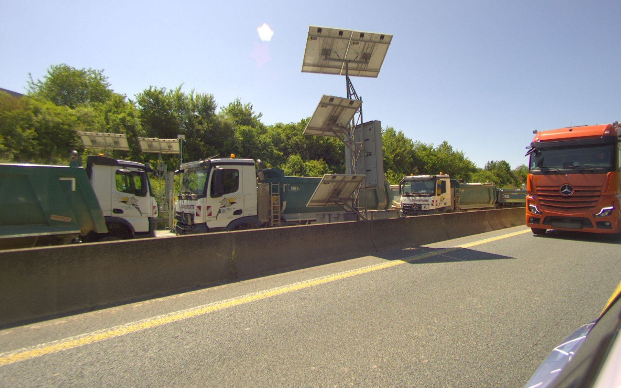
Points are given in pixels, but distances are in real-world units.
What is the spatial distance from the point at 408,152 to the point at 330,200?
5559cm

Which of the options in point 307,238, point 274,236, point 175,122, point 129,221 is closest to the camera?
point 274,236

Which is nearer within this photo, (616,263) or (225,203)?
(616,263)

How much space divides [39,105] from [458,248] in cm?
3785

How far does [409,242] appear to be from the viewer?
30.2 feet

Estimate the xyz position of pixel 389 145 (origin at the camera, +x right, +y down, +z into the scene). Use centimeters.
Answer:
(1445, -738, 5557)

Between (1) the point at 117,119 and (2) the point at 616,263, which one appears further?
(1) the point at 117,119

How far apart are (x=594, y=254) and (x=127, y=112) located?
121ft

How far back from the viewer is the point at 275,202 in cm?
1087

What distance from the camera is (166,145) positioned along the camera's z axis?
79.9ft

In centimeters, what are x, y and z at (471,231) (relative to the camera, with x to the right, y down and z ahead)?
(610, 146, 1188)

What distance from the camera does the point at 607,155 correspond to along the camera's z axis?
1078cm

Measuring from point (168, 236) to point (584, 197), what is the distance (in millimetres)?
12287

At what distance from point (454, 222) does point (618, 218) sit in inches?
178

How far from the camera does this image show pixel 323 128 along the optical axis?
994cm

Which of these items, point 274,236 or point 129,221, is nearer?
point 274,236

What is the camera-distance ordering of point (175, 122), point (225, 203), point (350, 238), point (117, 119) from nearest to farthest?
point (350, 238), point (225, 203), point (117, 119), point (175, 122)

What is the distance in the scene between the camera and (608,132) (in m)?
10.1

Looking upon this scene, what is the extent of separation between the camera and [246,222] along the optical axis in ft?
34.6

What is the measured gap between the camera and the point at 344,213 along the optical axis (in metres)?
8.93

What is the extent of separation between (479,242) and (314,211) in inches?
213

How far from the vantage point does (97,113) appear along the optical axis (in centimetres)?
3318

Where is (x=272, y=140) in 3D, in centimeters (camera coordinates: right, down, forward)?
(-433, -616, 4157)
